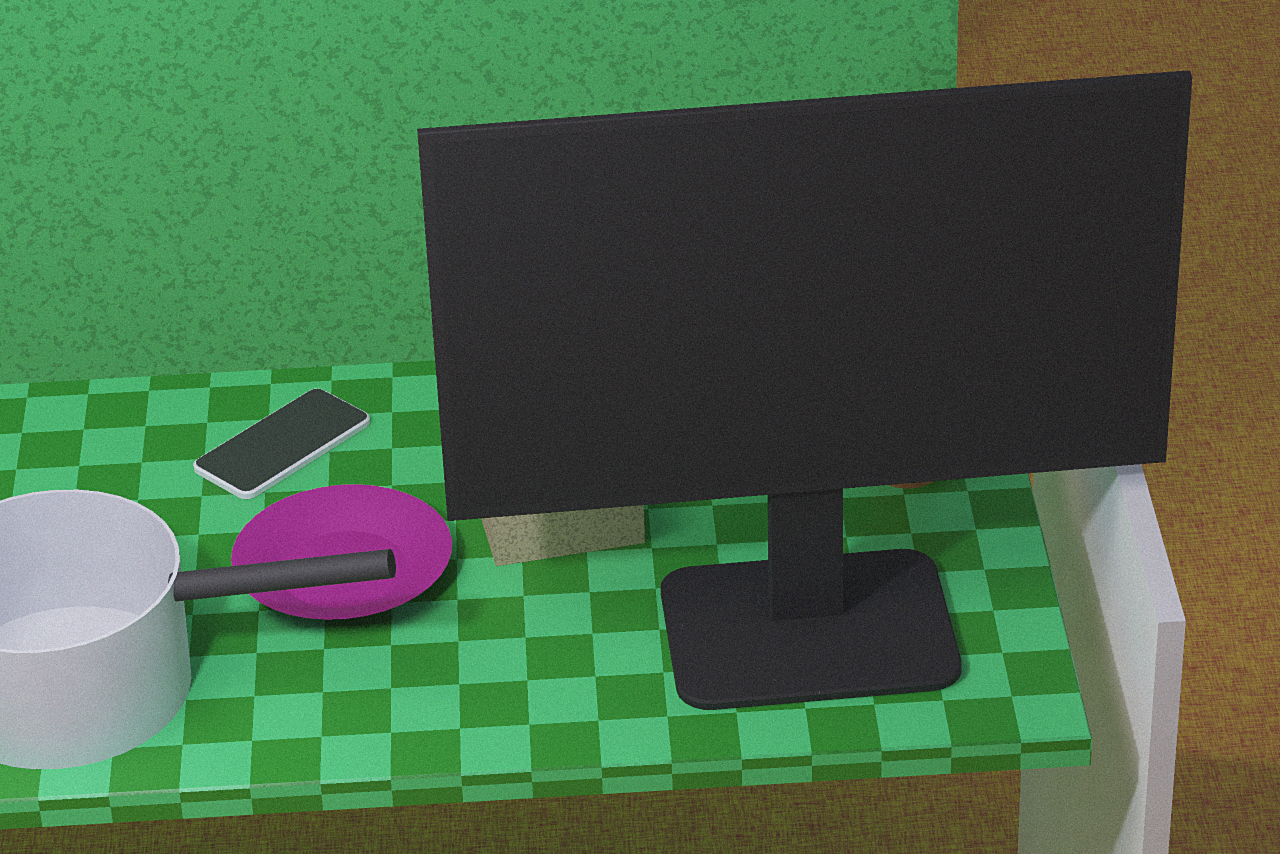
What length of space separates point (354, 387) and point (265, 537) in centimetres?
23.6

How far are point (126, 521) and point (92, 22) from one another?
693 mm

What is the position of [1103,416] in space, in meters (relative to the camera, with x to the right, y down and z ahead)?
(0.348, -0.008, 2.689)

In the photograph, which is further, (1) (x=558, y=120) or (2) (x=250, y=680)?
(2) (x=250, y=680)

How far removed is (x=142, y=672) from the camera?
2671mm

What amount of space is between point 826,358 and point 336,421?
55.6 cm

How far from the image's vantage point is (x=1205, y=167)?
15.634 feet

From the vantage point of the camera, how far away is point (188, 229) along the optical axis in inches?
135.03

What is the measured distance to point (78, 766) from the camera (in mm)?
2686

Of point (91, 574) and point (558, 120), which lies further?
point (91, 574)

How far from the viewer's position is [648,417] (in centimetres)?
264.9

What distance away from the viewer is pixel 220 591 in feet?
8.78

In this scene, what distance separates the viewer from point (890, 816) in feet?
12.28

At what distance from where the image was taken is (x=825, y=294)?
260.1 centimetres

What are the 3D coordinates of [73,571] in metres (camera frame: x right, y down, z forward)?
(-0.446, 0.114, 2.817)

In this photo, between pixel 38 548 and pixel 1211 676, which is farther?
pixel 1211 676

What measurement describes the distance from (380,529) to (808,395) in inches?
17.02
